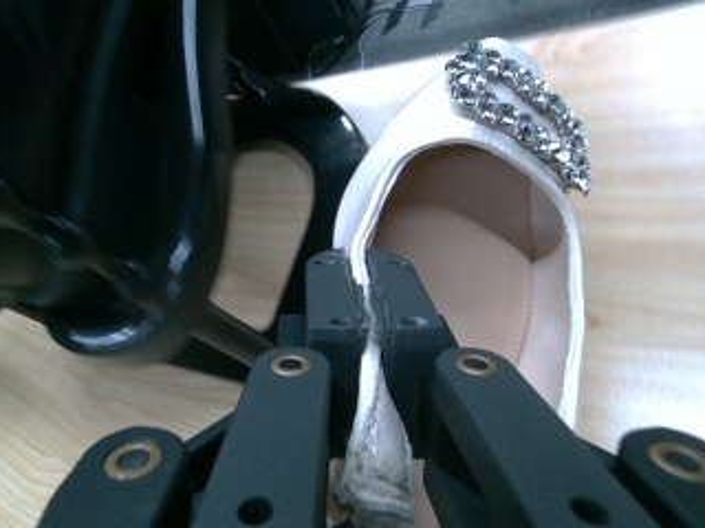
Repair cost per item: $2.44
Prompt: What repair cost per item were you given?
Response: $2.44

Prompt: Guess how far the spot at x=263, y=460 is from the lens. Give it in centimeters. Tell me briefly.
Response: Looking through the camera, the spot at x=263, y=460 is about 5.4 cm away.

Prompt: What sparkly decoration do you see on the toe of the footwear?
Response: A rhinestone buckle

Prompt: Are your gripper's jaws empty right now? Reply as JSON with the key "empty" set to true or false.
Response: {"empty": false}

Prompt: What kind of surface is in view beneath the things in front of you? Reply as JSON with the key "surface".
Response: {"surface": "light wood-grain surface"}

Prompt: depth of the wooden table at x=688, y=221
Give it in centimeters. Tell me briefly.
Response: In this image, the depth of the wooden table at x=688, y=221 is roughly 21.3 cm.

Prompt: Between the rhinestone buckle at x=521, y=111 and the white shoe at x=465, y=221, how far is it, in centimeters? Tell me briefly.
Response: distance from the white shoe at x=465, y=221 to the rhinestone buckle at x=521, y=111 is roughly 4.4 cm

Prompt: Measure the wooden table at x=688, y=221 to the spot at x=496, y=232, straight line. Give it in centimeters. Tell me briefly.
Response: Going straight from the wooden table at x=688, y=221 to the spot at x=496, y=232 covers 10.0 cm.

